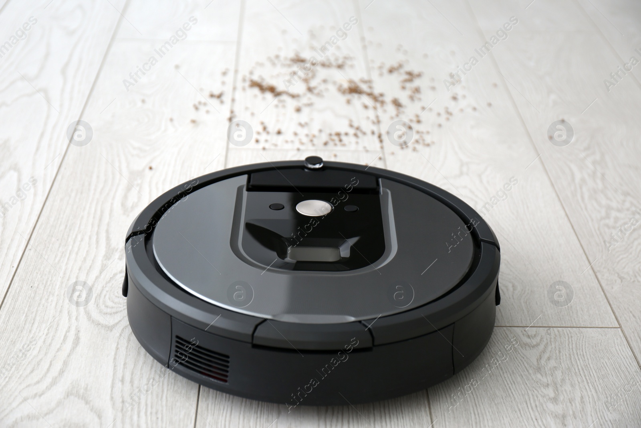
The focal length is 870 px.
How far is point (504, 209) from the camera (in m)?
1.126
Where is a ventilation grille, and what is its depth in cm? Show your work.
Location: (201, 359)
Edge pixels: (174, 346), (228, 373)
Size in pixels = sqrt((228 - 174)**2 + (373 - 346)**2) = 60 px
Physical size ~ 5.3 cm
Distance = focal length * physical size / size in pixels = 870 * 5.3 / 60 = 76.8 cm
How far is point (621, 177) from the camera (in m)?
1.227
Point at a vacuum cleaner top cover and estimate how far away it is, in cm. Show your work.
Location: (314, 244)
Edge pixels: (130, 234), (493, 238)
Size in pixels = sqrt((493 - 130)**2 + (238 - 234)**2) = 363 px
Physical size ~ 35.4 cm
Distance = focal length * physical size / size in pixels = 870 * 35.4 / 363 = 84.8 cm
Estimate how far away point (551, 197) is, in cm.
116.3
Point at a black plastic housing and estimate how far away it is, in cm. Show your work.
Location: (309, 346)
Edge pixels: (127, 315), (492, 328)
Size in pixels = sqrt((492 - 127)**2 + (328 - 315)**2) = 365 px
Physical size ~ 31.8 cm
Distance = focal length * physical size / size in pixels = 870 * 31.8 / 365 = 75.8 cm
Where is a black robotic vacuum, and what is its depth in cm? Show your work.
Location: (312, 282)
Edge pixels: (125, 277), (496, 287)
Size in pixels = sqrt((496 - 125)**2 + (287 - 277)**2) = 371 px
Physical size ~ 34.1 cm
Distance = focal length * physical size / size in pixels = 870 * 34.1 / 371 = 80.0 cm
